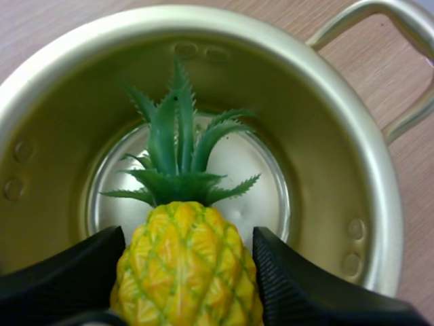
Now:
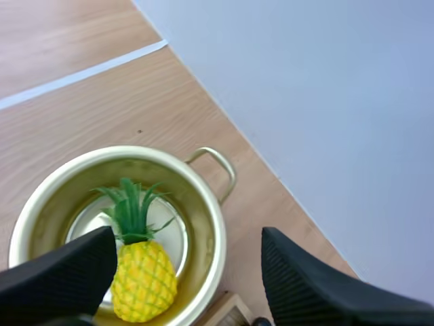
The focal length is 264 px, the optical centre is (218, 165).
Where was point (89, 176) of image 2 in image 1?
[107, 77]
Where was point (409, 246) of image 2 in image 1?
out of view
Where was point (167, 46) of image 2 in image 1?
out of view
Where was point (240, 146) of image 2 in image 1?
[386, 36]
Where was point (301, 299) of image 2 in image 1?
on the gripper
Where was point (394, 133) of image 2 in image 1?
out of view
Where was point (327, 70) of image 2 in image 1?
out of view
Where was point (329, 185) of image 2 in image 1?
out of view
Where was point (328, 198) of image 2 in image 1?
out of view
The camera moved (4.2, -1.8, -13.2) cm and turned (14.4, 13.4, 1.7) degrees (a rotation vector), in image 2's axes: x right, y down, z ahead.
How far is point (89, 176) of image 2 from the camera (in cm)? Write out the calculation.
In image 1: (107, 77)
Lens distortion: small
With the camera's turn undone = (107, 77) rotated by (-14.4, -13.4, -1.7) degrees = (31, 144)
Shift in x = 31 - 89 = -58 px
Pixels from centre = 31 - 218 = -187 px
Depth = (focal length * move right - pixels from centre * move ahead) / shift = (264 * 4.2 - (-187) * (-13.2)) / (-58) = (1108.8 - 2468.4) / (-58) = -1359.6 / (-58) = 23.4 cm
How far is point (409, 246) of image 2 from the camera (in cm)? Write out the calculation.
In image 1: out of view, so can't triangulate
Estimated depth ≈ 26.4 cm
